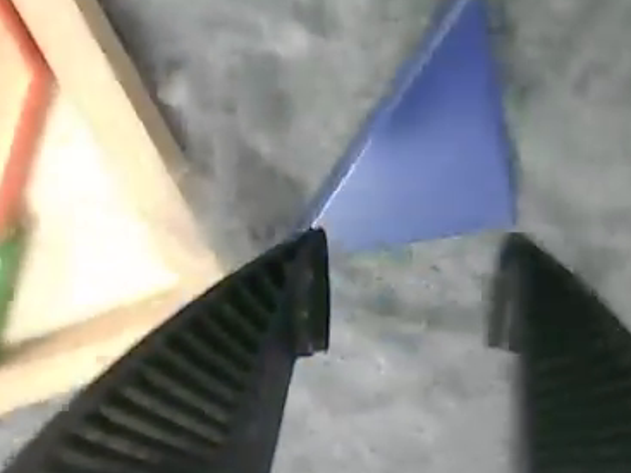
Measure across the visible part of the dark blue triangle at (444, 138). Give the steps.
Actual span: about 3.1 cm
Opposite edges: (382, 98), (516, 185)
Span in the image = sqrt((516 - 382)^2 + (185 - 98)^2) = 160 px
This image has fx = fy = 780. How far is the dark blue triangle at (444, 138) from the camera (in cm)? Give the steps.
Distance = focal length * actual span / span in the image = 780 * 3.1 / 160 = 15.1 cm
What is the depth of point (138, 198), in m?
0.14
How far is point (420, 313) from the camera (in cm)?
16.4
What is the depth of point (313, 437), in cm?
17.8
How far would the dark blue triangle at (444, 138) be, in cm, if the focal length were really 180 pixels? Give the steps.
Distance = focal length * actual span / span in the image = 180 * 3.1 / 160 = 3.5 cm
